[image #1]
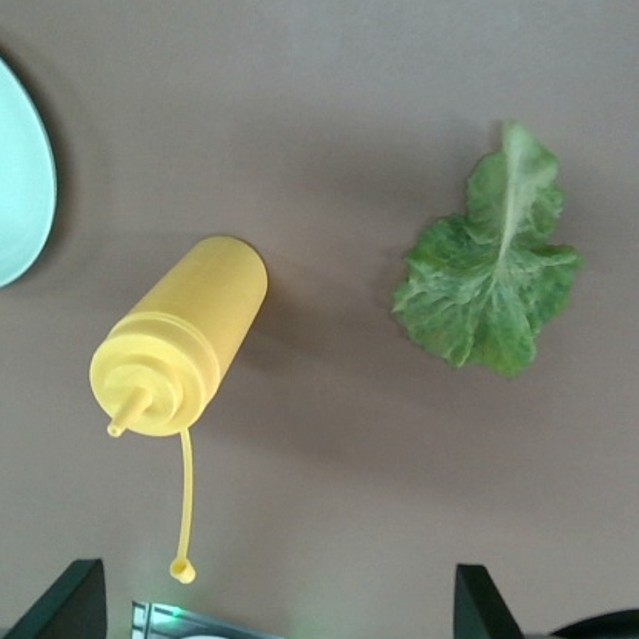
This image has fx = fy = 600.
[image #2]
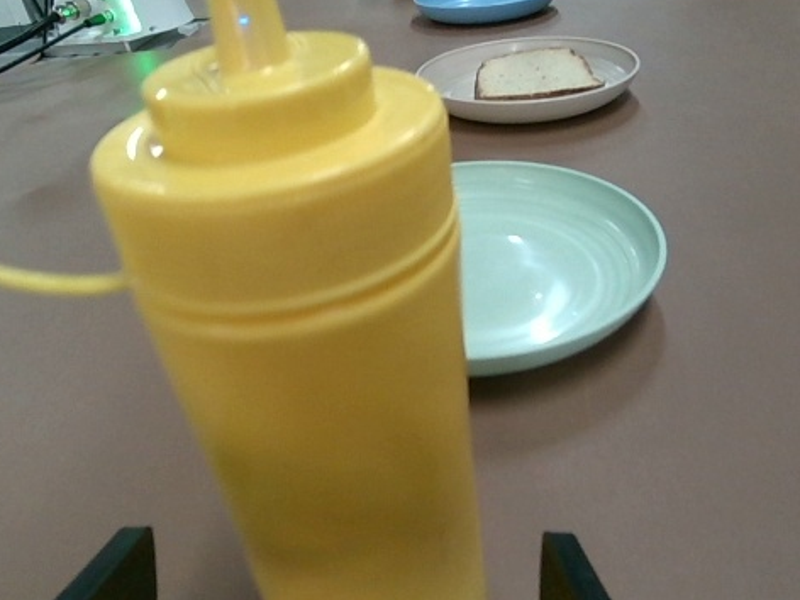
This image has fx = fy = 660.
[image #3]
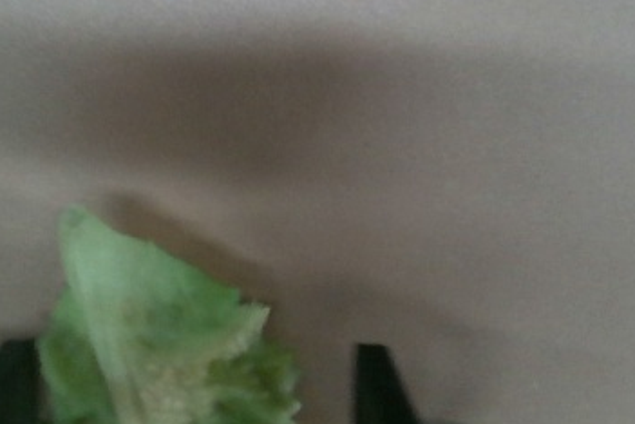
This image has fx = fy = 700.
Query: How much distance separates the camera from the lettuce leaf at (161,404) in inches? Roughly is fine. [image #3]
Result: Roughly 6 inches from the viewpoint.
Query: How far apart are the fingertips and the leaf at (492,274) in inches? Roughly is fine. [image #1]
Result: About 11 inches.
